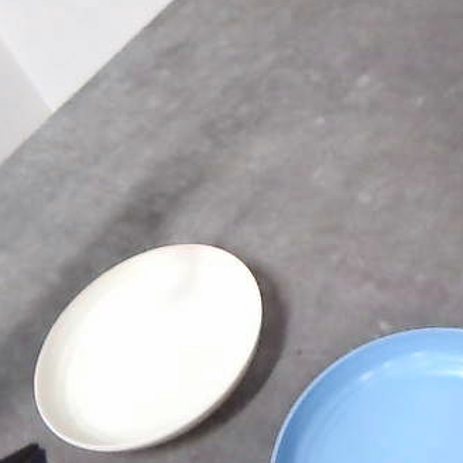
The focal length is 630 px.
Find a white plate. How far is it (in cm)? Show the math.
Location: (150, 347)
Edge pixels: (60, 437), (238, 259)
Span in pixels = sqrt((238 - 60)**2 + (437 - 259)**2) = 252 px
Physical span ~ 19.8 cm
Depth = focal length * physical span / span in pixels = 630 * 19.8 / 252 = 49.5 cm
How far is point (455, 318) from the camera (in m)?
0.46
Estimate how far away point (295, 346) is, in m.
0.49
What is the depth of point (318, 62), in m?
0.73
